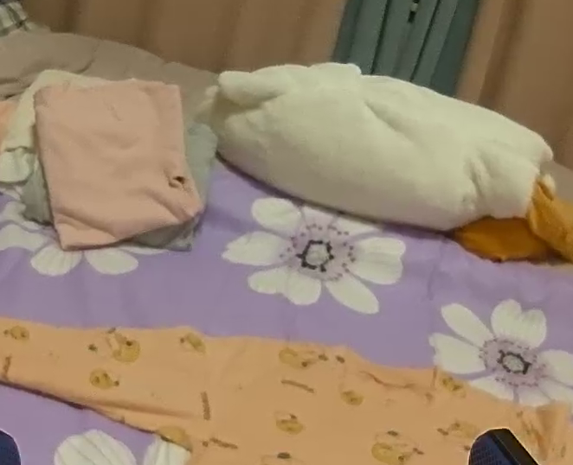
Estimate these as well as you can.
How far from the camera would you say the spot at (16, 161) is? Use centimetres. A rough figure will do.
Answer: 70 centimetres
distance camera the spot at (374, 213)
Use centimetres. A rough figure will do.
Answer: 75 centimetres
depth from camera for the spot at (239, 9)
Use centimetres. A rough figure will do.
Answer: 144 centimetres
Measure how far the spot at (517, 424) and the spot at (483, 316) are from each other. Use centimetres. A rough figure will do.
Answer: 22 centimetres
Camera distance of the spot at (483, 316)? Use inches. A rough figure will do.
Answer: 28 inches
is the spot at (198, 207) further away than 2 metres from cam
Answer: no
